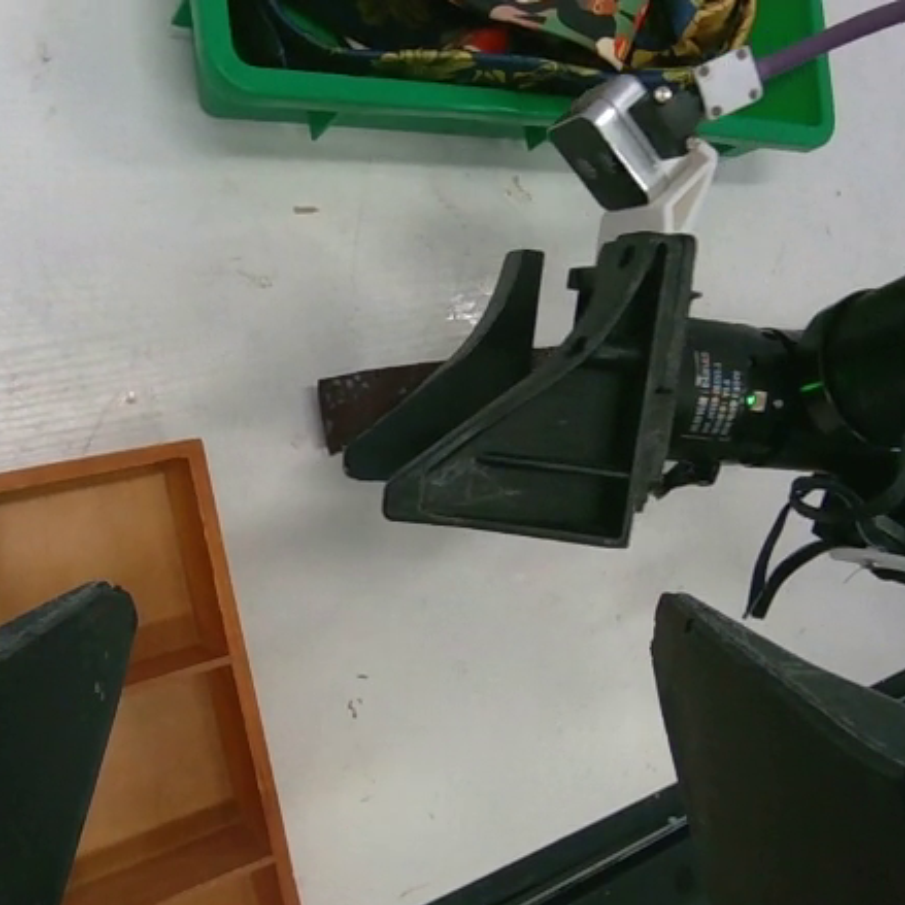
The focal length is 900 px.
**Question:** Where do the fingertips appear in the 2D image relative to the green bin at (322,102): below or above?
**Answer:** Below

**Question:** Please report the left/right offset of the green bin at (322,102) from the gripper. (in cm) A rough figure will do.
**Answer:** Left: 4cm

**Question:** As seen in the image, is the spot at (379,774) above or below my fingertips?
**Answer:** Below

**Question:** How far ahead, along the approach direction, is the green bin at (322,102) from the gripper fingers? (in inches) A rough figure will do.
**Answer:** 11in

